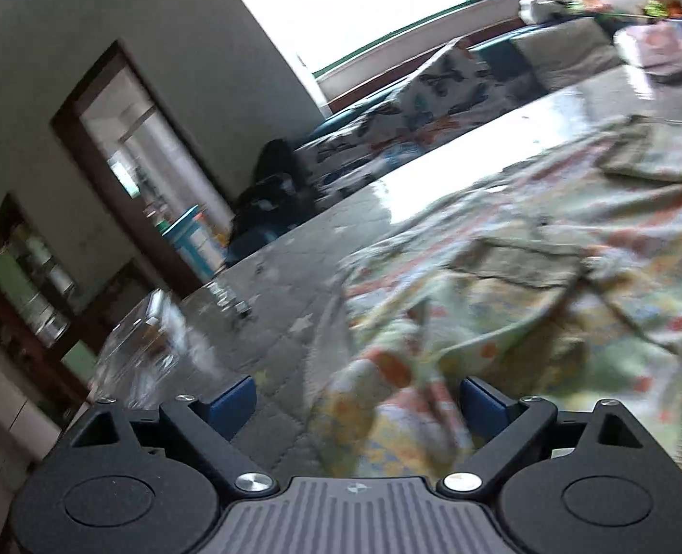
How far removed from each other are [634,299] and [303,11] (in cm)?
299.5

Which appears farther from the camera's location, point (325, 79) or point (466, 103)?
point (325, 79)

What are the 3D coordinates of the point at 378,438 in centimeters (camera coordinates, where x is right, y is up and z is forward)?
(1.7, -7.3, 15.1)

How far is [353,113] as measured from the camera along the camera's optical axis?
1.820 meters

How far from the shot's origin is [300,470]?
0.181 metres

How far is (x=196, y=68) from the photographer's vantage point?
1798 millimetres

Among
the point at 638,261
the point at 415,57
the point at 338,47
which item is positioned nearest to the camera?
the point at 638,261

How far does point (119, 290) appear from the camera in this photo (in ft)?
7.540

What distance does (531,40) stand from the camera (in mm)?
1451

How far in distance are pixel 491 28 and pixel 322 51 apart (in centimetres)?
127.8

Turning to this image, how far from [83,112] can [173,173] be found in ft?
5.969

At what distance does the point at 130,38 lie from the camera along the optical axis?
1.642 meters

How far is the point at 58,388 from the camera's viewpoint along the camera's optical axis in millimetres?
3131

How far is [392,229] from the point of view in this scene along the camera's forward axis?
0.364m

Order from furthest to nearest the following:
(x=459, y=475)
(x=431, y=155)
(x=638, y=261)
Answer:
(x=431, y=155), (x=638, y=261), (x=459, y=475)

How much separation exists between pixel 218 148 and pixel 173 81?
0.559 meters

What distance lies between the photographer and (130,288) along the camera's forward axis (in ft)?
8.063

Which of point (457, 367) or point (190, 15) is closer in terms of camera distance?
point (457, 367)

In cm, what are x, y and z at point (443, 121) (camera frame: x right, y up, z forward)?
(50.5, 79.1, 163.9)

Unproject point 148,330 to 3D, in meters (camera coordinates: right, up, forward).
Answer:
(-0.235, -0.063, 0.388)

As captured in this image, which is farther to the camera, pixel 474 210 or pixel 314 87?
pixel 314 87

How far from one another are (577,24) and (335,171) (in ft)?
5.577

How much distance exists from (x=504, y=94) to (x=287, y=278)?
1.735 metres
